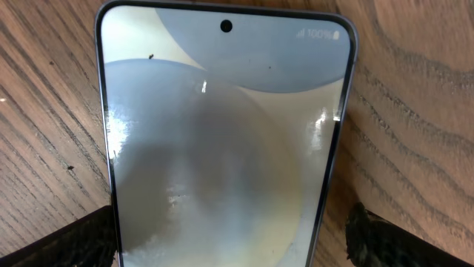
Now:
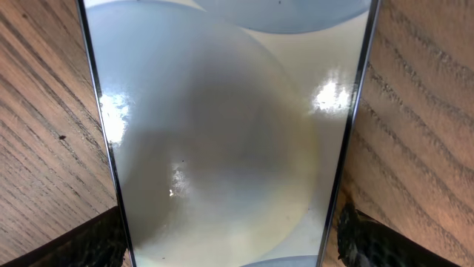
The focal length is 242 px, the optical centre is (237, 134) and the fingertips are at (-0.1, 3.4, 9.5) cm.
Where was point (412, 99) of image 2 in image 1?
[387, 148]
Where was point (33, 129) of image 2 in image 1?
[44, 159]
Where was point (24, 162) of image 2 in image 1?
[31, 189]
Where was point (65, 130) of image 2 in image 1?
[74, 162]
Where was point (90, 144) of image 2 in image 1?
[96, 175]
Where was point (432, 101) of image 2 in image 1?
[404, 151]
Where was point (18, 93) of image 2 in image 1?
[35, 127]
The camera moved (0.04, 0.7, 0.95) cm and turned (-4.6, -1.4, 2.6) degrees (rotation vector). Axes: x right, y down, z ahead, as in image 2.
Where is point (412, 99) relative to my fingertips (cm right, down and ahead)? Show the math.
Same point in image 1: (387, 148)
Lens distortion: small
Without the rotation = (387, 148) rotated by (4.6, 1.4, -2.6) degrees = (395, 122)
Parallax in y = 122 - 99 = 23 px
Pixels from centre = 122 - 134 = -12 px
Depth = (focal length × move down - pixels from centre × move ahead) / parallax = (242 × 0.7 - (-12) × 0.95) / 23 = (169.4 - (-11.4)) / 23 = 180.8 / 23 = 7.9 cm
Right of the camera = (x - centre x) × depth / focal length = (412 - 237) × 7.9 / 242 = 5.7 cm
Down from the camera = (y - centre y) × depth / focal length = (99 - 134) × 7.9 / 242 = -1.1 cm
Offset = (right, down, depth) - fingertips = (5.7, -1.1, 7.9) - (-0.1, 3.4, 9.5) = (5.8, -4.5, -1.6) cm
Is that point where the fingertips would close? no
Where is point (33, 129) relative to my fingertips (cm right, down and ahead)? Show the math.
Same point in image 1: (44, 159)
Lens distortion: small
Without the rotation = (44, 159) rotated by (4.6, 1.4, -2.6) degrees = (56, 148)
Parallax in x = 56 - 33 = 23 px
Pixels from centre = 56 - 237 = -181 px
Depth = (focal length × move right - pixels from centre × move ahead) / parallax = (242 × 0.04 - (-181) × 0.95) / 23 = (9.68 - (-171.95)) / 23 = 181.63 / 23 = 7.9 cm
Right of the camera = (x - centre x) × depth / focal length = (33 - 237) × 7.9 / 242 = -6.7 cm
Down from the camera = (y - centre y) × depth / focal length = (129 - 134) × 7.9 / 242 = -0.2 cm
Offset = (right, down, depth) - fingertips = (-6.7, -0.2, 7.9) - (-0.1, 3.4, 9.5) = (-6.6, -3.6, -1.6) cm
Is that point where the fingertips would close? no
